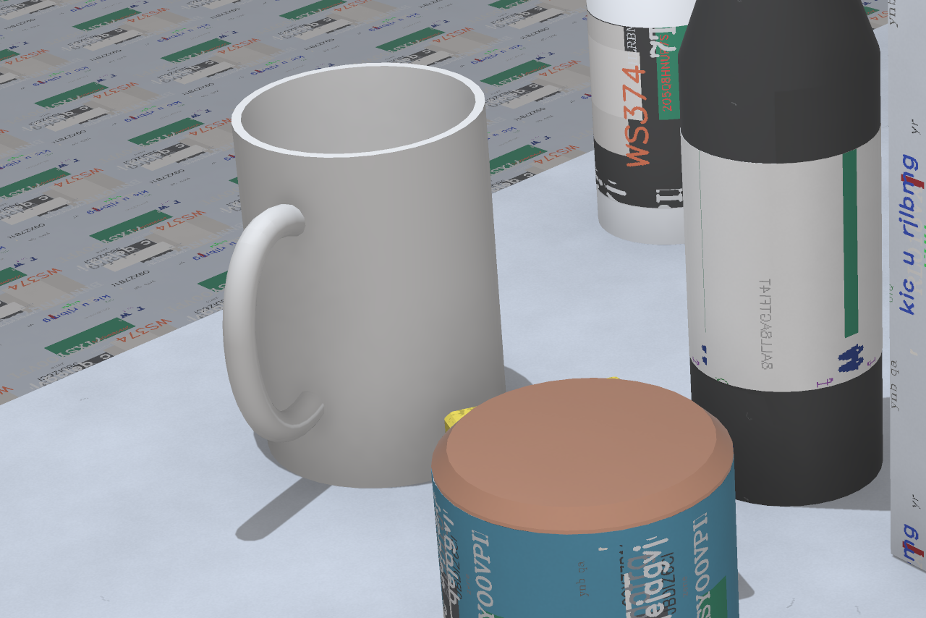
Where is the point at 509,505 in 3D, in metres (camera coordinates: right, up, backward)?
(0.011, -0.046, -0.658)

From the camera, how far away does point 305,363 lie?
0.883 meters

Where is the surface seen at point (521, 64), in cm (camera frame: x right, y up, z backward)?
(6.9, 28.6, -327.6)

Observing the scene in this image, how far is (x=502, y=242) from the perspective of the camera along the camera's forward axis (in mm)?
1060

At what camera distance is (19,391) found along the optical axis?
259.6 centimetres

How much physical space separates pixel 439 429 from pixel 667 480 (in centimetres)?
23.6

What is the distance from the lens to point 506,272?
3.398ft

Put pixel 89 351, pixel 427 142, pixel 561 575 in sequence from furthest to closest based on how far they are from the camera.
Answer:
pixel 89 351, pixel 427 142, pixel 561 575

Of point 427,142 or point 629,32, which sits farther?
point 629,32

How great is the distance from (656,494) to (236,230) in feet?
7.420

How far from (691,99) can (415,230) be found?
0.317 ft

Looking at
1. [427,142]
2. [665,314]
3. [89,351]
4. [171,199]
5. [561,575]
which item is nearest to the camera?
[561,575]

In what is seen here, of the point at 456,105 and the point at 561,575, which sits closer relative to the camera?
the point at 561,575

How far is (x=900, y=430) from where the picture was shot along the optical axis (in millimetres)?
813

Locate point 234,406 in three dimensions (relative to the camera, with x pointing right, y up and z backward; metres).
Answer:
(-0.078, -0.033, -0.953)

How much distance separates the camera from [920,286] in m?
0.786

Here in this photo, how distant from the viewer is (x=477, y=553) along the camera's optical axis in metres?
0.667

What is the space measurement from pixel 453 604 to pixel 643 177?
1.243 feet

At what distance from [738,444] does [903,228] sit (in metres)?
0.109

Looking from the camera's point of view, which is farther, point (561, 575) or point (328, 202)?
point (328, 202)

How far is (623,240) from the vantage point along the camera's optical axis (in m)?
1.054

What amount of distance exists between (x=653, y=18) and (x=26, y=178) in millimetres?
2129

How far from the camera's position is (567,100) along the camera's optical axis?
10.379 feet
